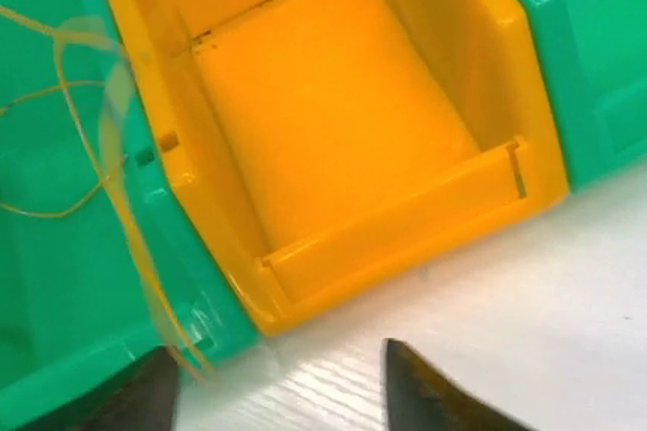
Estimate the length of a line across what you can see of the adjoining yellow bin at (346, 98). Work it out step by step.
Actual size ≈ 12.0 cm
Edge pixels: (155, 135), (523, 12)
Apparent size = √((523 − 155)² + (135 − 12)²) = 388 px
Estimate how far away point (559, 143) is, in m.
0.195
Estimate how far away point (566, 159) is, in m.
0.197
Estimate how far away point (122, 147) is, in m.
0.203
